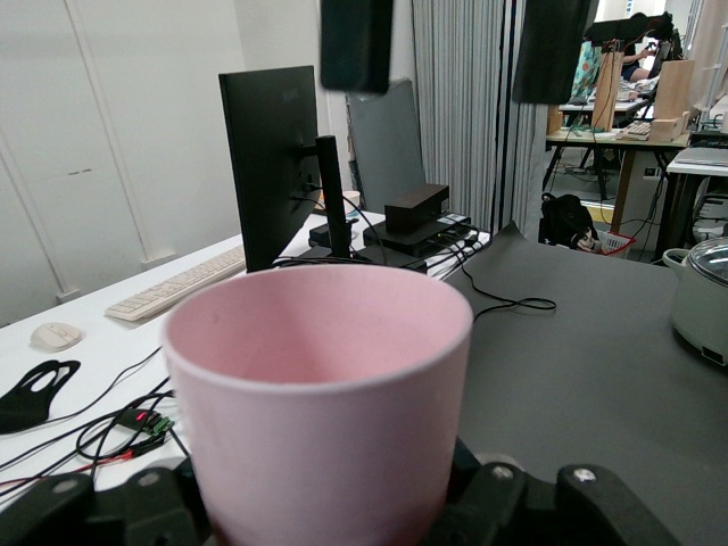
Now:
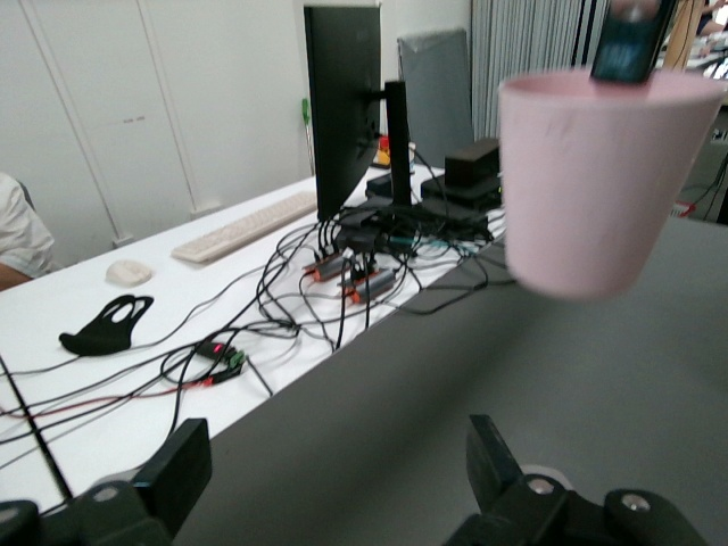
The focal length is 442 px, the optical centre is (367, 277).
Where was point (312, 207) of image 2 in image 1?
hidden
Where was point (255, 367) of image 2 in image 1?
[177, 436]
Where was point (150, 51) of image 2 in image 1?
[97, 105]
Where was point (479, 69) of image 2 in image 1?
[426, 116]
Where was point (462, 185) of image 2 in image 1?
[402, 232]
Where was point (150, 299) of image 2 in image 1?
[76, 364]
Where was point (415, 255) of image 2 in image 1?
hidden
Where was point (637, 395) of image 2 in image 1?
[561, 443]
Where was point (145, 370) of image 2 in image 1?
[59, 445]
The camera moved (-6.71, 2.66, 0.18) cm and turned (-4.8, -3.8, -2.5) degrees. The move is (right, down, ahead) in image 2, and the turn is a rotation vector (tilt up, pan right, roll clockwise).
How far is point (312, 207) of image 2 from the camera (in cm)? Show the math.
Same point in image 1: hidden, so can't triangulate
Depth by eye: about 119.4 cm
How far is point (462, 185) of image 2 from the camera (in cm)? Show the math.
Same point in image 1: (402, 232)
Lens distortion: small
Corrected for the turn = (402, 232) rotated by (4.8, 3.8, 2.5) degrees = (435, 196)
Shift in x = 435 - 462 = -27 px
Pixels from centre = 435 - 367 = 68 px
Depth = (focal length * move right - pixels from centre * move ahead) / shift = (442 * (-6.71) - 68 * 0.18) / (-27) = (-2965.82 - 12.24) / (-27) = -2978.06 / (-27) = 110.3 cm
